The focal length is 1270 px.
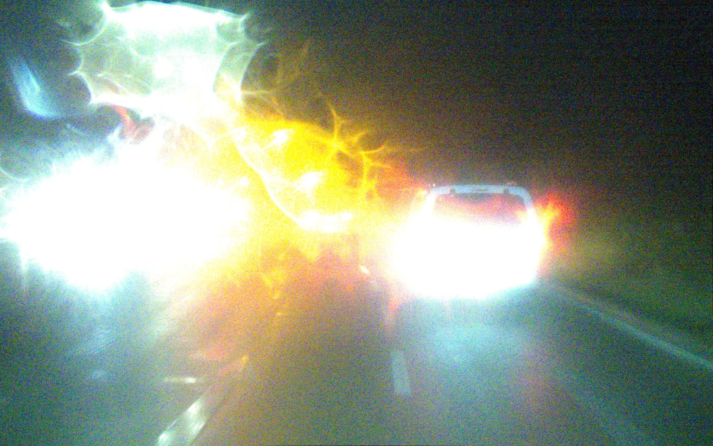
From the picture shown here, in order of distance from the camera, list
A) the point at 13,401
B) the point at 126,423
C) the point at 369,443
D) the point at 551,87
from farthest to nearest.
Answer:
1. the point at 551,87
2. the point at 13,401
3. the point at 126,423
4. the point at 369,443

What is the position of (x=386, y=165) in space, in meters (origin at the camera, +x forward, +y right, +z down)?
(16.24, 0.41, -0.66)

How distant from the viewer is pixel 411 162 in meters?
16.3

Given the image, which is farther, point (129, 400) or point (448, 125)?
point (448, 125)

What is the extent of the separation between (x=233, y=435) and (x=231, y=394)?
174 centimetres

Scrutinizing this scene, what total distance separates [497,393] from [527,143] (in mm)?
3187

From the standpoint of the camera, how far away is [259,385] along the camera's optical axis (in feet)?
36.8

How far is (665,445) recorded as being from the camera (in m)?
8.43

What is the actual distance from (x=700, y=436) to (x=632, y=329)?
758 cm

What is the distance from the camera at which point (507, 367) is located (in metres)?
16.2

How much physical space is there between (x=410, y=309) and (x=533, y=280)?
1619 mm

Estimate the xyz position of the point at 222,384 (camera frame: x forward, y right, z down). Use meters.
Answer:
(11.03, -1.14, 1.43)

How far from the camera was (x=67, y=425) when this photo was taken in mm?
8815

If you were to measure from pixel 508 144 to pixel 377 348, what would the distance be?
10.1 ft

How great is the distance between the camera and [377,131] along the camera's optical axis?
16394mm

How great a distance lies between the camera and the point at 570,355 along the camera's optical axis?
53.1ft

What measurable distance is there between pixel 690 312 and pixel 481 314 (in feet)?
12.0

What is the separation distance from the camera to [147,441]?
825 centimetres

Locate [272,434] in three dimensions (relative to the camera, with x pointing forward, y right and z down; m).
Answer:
(8.55, -0.55, 1.44)

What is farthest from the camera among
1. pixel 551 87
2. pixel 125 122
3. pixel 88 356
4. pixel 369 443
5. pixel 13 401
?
pixel 125 122

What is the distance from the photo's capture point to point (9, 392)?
10293 millimetres

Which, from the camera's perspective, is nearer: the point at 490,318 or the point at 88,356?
the point at 88,356

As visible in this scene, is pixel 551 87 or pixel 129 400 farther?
pixel 551 87
